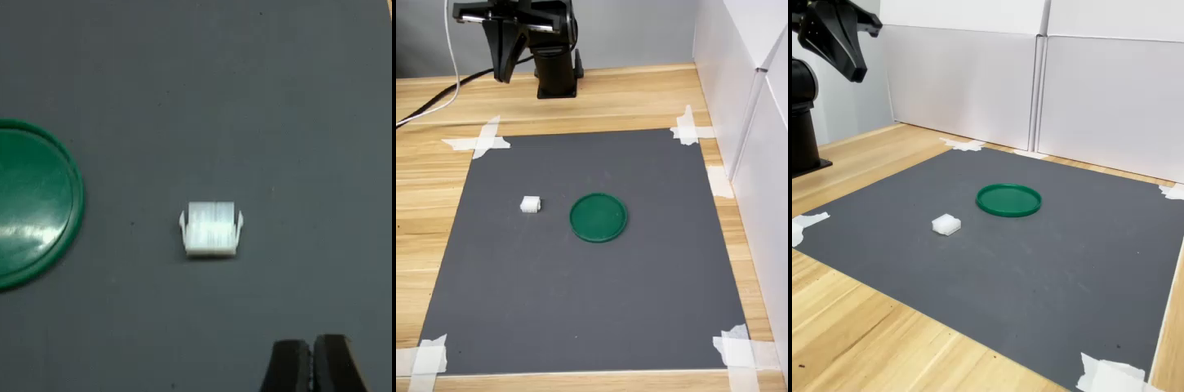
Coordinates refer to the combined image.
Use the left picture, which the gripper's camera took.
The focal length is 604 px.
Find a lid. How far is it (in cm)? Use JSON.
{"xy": [12, 203], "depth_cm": 29.7}
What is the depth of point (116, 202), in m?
0.310
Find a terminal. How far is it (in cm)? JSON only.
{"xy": [211, 228], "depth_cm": 29.6}
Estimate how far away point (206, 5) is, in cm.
35.4
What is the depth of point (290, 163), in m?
0.323
